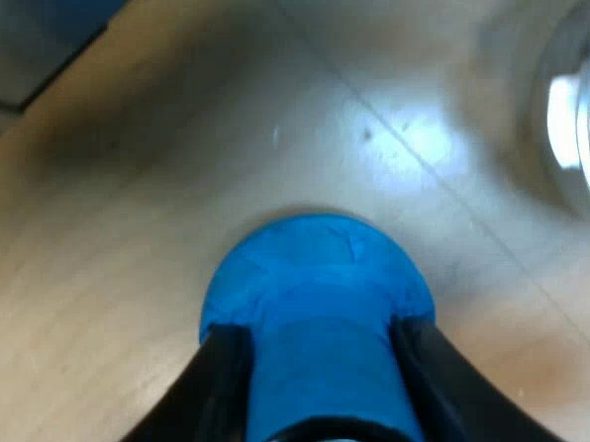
The blue tamper at (x=314, y=266) — depth? No need to be exact. Write numbers in words.

One hundred thirteen millimetres

the depth at the point at (x=381, y=358)? No need to be exact. Write numbers in words.

Ninety-one millimetres

What's the z-distance of the point at (x=562, y=243) from the camera? No need to be exact. Write numbers in words.

One hundred thirty-seven millimetres

Tell me how far into the scene the point at (x=415, y=289) sits, measured from the camera. No need to be exact. Write numbers in words.

One hundred twenty-three millimetres

What depth would a depth sensor at the camera report for the point at (x=477, y=184)? No need to be exact. Write numbers in words.

One hundred thirty-four millimetres

How far does the point at (x=409, y=229) sit from the blue tamper at (x=314, y=266)? No need to be exact. Write numbers in words.

Thirty-three millimetres

